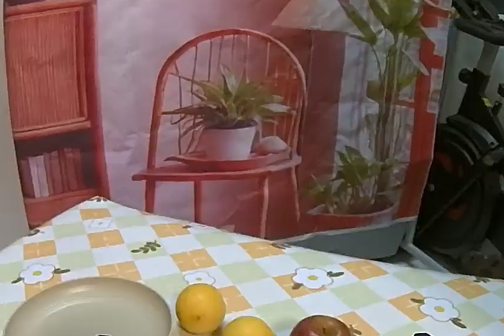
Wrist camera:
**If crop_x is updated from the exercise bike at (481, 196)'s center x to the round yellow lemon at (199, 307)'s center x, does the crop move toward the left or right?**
left

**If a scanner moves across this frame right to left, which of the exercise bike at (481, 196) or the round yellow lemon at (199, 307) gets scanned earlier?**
the exercise bike

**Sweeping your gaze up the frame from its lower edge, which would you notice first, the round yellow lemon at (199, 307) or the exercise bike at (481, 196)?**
the round yellow lemon

